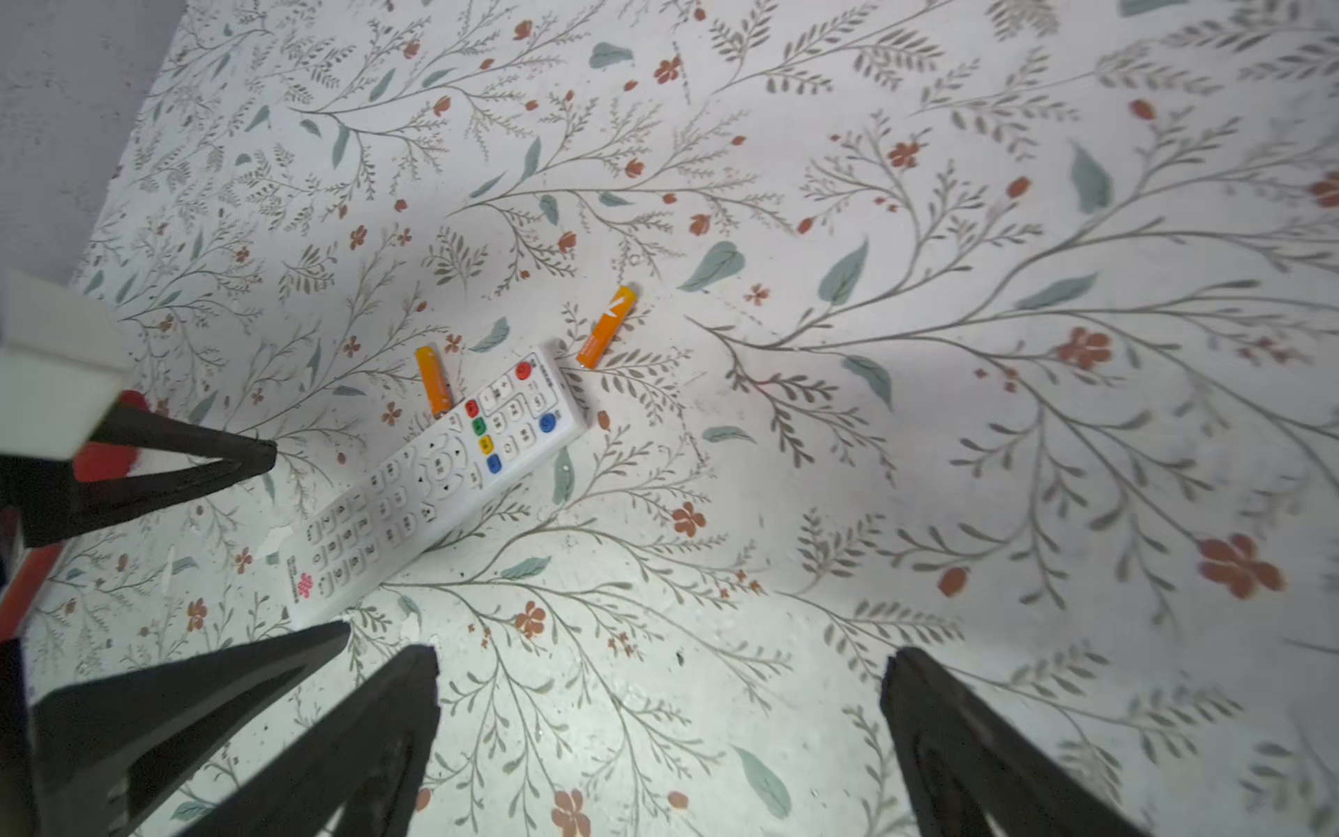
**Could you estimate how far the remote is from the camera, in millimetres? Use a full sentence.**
The estimated depth of the remote from the camera is 230 millimeters.

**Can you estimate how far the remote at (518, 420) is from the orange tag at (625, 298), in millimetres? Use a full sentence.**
A straight line from the orange tag at (625, 298) to the remote at (518, 420) would be 77 millimeters long.

